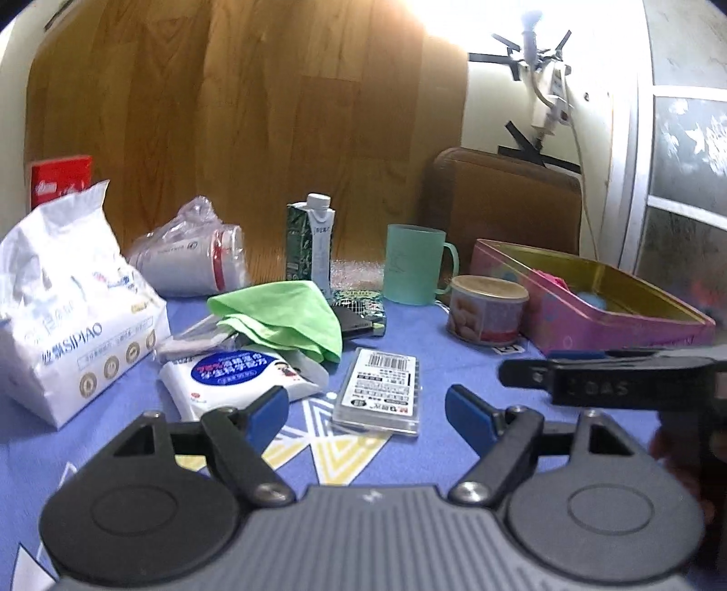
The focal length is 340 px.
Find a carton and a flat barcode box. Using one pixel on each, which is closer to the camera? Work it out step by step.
Carton: at (314, 241), depth ≈ 39.0 cm
Flat barcode box: at (380, 391), depth ≈ 22.3 cm
Compare the depths: 22.3 < 39.0
Closer: flat barcode box
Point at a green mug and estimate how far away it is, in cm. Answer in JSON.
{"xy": [414, 264], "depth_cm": 42.9}
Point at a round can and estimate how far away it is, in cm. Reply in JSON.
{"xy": [486, 309], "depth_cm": 31.7}
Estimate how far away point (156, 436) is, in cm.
7.3
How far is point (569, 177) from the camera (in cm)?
54.7
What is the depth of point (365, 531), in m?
0.05
